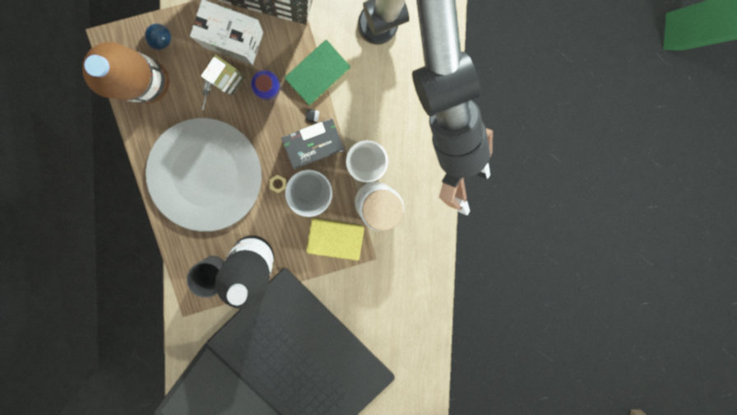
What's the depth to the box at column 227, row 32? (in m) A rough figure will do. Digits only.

1.1

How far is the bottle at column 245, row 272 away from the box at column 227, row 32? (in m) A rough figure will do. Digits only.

0.4

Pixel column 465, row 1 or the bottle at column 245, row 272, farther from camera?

pixel column 465, row 1

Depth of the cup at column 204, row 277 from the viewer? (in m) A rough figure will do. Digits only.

1.3

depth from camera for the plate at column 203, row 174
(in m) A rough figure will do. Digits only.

1.3

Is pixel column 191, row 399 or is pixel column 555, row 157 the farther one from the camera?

pixel column 555, row 157

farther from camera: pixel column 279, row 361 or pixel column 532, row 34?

pixel column 532, row 34

